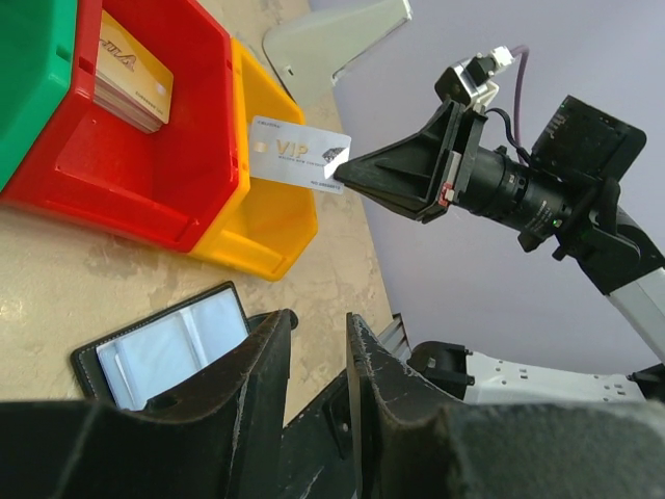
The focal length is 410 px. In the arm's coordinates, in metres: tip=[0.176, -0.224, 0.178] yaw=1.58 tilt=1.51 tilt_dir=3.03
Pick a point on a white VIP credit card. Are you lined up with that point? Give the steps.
White VIP credit card: at (289, 153)
Spot straight below the gripper: (43, 383)
Error right in the picture ≈ 0.072 m
Error up in the picture ≈ 0.197 m
Picture right, in the arm's axes = (cos(yaw), sin(yaw)) = (cos(1.58), sin(1.58)) = (-0.009, 1.000)
Picture up, in the arm's axes = (-sin(yaw), cos(yaw)) = (-1.000, -0.009)
Move = error right * picture right + error up * picture up = 0.072 * (-0.009, 1.000) + 0.197 * (-1.000, -0.009) = (-0.198, 0.070) m
Target = tip + move = (0.176, -0.224) + (-0.198, 0.070) = (-0.022, -0.154) m
Length of the move = sqrt((-0.198)^2 + 0.070^2) = 0.210 m
Lined up (within 0.02 m)? 0.210 >= 0.02, so no
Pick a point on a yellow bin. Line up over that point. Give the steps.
Yellow bin: at (266, 226)
Spot straight below the gripper: (43, 383)
Error right in the picture ≈ 0.134 m
Error up in the picture ≈ 0.188 m
Picture right, in the arm's axes = (cos(yaw), sin(yaw)) = (cos(1.58), sin(1.58)) = (-0.009, 1.000)
Picture up, in the arm's axes = (-sin(yaw), cos(yaw)) = (-1.000, -0.009)
Move = error right * picture right + error up * picture up = 0.134 * (-0.009, 1.000) + 0.188 * (-1.000, -0.009) = (-0.189, 0.132) m
Target = tip + move = (0.176, -0.224) + (-0.189, 0.132) = (-0.013, -0.092) m
Length of the move = sqrt((-0.189)^2 + 0.132^2) = 0.231 m
Lined up already (within 0.02 m)? 0.231 >= 0.02, so no
